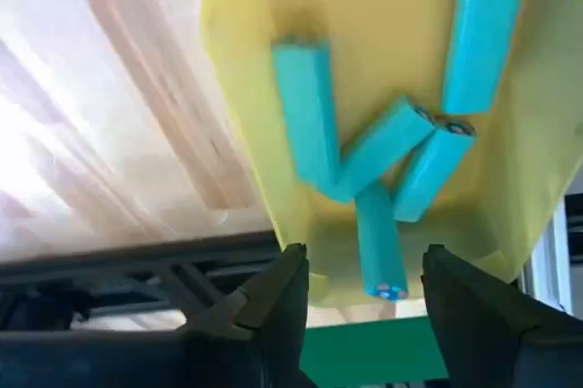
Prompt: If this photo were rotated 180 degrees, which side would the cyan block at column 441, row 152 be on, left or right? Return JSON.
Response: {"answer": "left"}

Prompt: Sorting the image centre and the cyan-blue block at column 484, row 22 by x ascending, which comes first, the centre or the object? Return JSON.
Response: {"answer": "the centre"}

